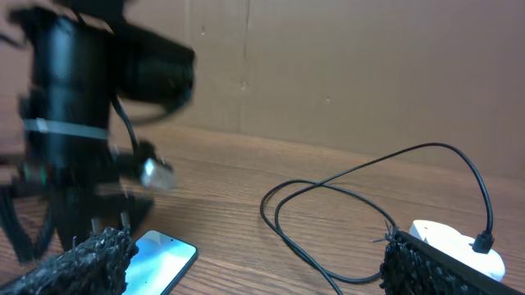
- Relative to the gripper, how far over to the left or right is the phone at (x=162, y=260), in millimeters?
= 108 left
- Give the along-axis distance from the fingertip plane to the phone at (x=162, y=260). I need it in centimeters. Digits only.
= 13.9
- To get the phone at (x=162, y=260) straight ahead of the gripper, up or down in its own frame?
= down
